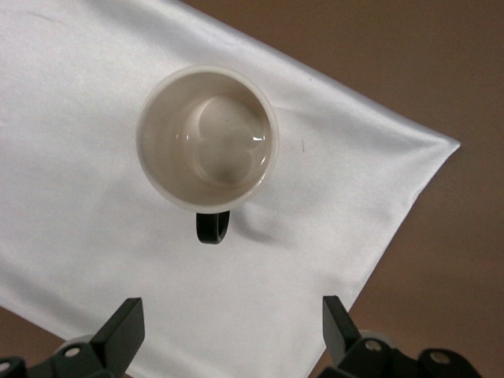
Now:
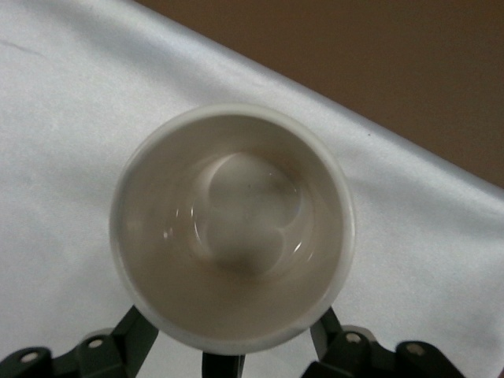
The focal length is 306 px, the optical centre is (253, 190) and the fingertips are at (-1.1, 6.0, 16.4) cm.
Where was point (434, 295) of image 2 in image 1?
[356, 193]
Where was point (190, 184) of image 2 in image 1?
[184, 120]
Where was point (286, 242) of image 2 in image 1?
[254, 159]
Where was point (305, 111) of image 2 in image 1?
[266, 63]
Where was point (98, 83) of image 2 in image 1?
[110, 45]
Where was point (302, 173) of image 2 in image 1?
[263, 109]
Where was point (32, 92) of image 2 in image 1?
[60, 54]
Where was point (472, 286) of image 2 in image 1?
[380, 185]
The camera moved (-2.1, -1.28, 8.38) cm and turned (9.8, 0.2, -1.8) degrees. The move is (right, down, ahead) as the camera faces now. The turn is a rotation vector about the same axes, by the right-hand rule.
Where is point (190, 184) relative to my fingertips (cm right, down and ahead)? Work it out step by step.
In image 1: (184, 120)
Lens distortion: small
With the camera's turn undone = (184, 120) rotated by (-9.8, -0.2, 1.8) degrees = (186, 171)
Disparity in y = 171 − 184 = -13 px
Pixels from centre = 171 − 190 = -19 px
Depth = (focal length × move down − pixels from centre × move ahead) ÷ disparity = (306 × (-1.28) − (-19) × 8.38) ÷ (-13) = (-391.68 − (-159.22)) ÷ (-13) = -232.46 ÷ (-13) = 17.9 cm
Right of the camera = (x − centre x) × depth ÷ focal length = (190 − 253) × 17.9 ÷ 306 = -3.7 cm
Down from the camera = (y − centre y) × depth ÷ focal length = (184 − 190) × 17.9 ÷ 306 = -0.4 cm
From the fingertips = (right, down, depth) − fingertips = (-3.7, -0.4, 17.9) − (-1.1, 6.0, 16.4) = (-2.6, -6.4, 1.5) cm
Between the fingers? no
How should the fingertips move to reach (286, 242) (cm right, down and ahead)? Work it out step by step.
In image 1: (254, 159)
Lens distortion: small
With the camera's turn undone = (254, 159) rotated by (-9.8, -0.2, 1.8) degrees = (253, 212)
Disparity in x = 253 − 286 = -33 px
Pixels from centre = 253 − 253 = 0 px
Depth = (focal length × move right − pixels from centre × move ahead) ÷ disparity = (306 × (-2.1) − 0 × 8.38) ÷ (-33) = (-642.6 − 0) ÷ (-33) = -642.6 ÷ (-33) = 19.5 cm
Right of the camera = (x − centre x) × depth ÷ focal length = (286 − 253) × 19.5 ÷ 306 = 2.1 cm
Down from the camera = (y − centre y) × depth ÷ focal length = (242 − 190) × 19.5 ÷ 306 = 3.3 cm
From the fingertips = (right, down, depth) − fingertips = (2.1, 3.3, 19.5) − (-1.1, 6.0, 16.4) = (3.2, -2.7, 3.1) cm
Between the fingers? no
